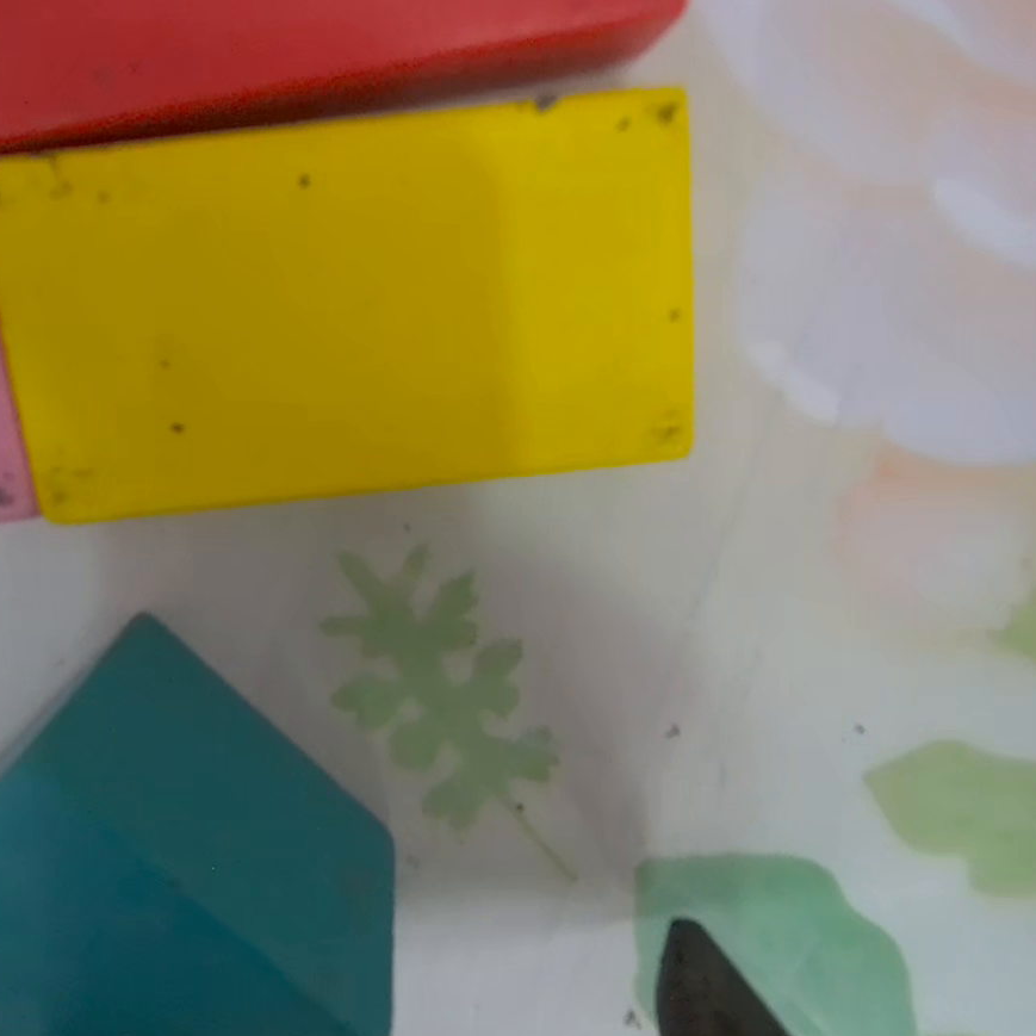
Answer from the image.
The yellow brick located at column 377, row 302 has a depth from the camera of 7.0 centimetres.
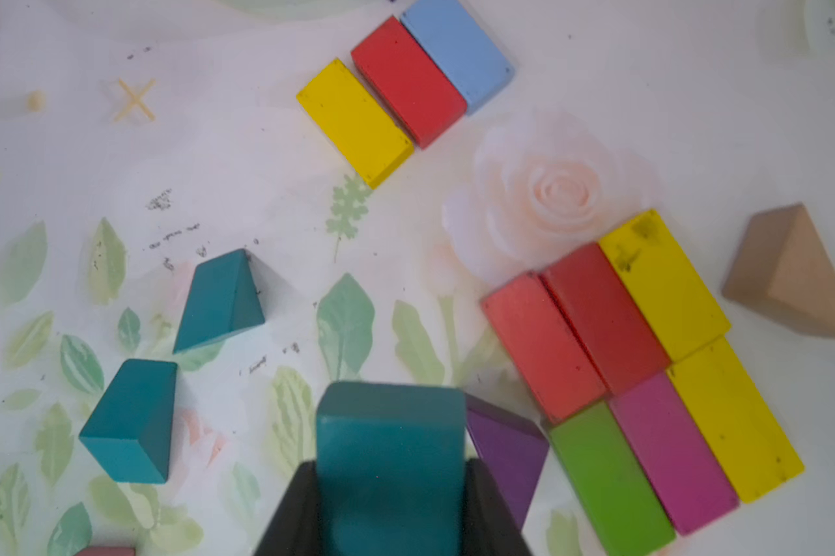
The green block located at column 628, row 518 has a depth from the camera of 19.0 centimetres.
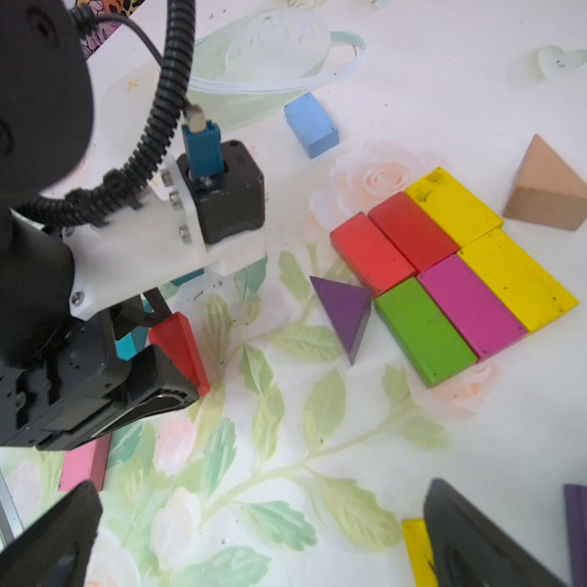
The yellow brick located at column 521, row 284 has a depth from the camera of 19.1 centimetres.
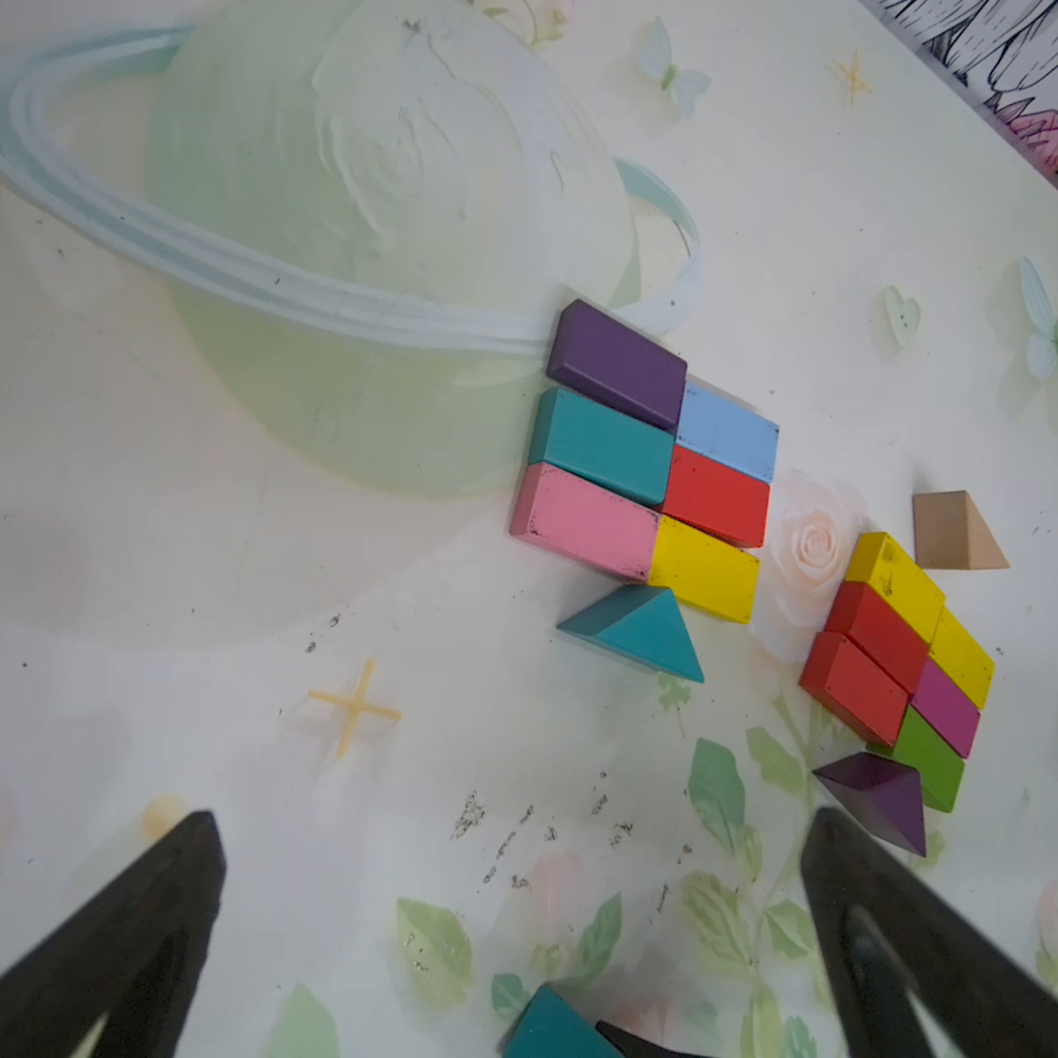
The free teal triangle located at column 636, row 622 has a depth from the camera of 22.8 centimetres.
